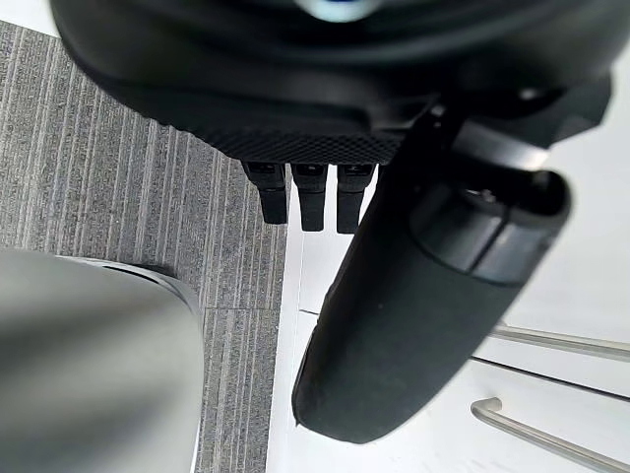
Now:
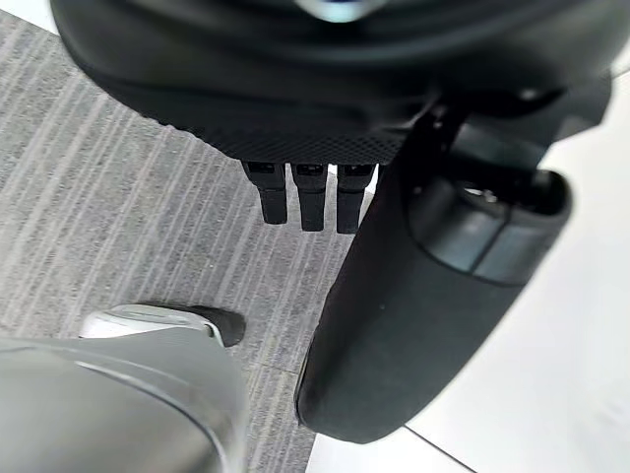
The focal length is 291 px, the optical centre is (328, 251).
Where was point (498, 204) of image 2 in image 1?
on the gripper
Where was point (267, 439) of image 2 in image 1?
[229, 371]
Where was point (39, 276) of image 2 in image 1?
out of view
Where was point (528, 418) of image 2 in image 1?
hidden
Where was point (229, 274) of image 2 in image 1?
[143, 227]
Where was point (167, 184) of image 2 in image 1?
[35, 140]
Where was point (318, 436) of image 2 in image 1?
[277, 355]
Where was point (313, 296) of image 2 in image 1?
[242, 233]
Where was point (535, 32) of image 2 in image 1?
on the gripper
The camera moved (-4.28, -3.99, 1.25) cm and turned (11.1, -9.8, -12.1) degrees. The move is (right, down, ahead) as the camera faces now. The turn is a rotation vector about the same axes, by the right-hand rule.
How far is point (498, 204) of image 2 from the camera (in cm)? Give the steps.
Same point in image 1: it moves with the camera, so can't triangulate
Estimated depth ≈ 4.4 cm
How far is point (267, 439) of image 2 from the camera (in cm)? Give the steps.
Same point in image 1: (229, 371)
Lens distortion: small
Corrected for the turn = (229, 371) rotated by (-11.1, 9.8, 12.1) degrees = (245, 414)
Disparity in y = 414 − 439 = -25 px
Pixels from centre = 414 − 251 = 163 px
Depth = (focal length × move down − pixels from centre × move ahead) / disparity = (291 × (-3.99) − 163 × 1.25) / (-25) = (-1161.09 − 203.75) / (-25) = -1364.84 / (-25) = 54.6 cm
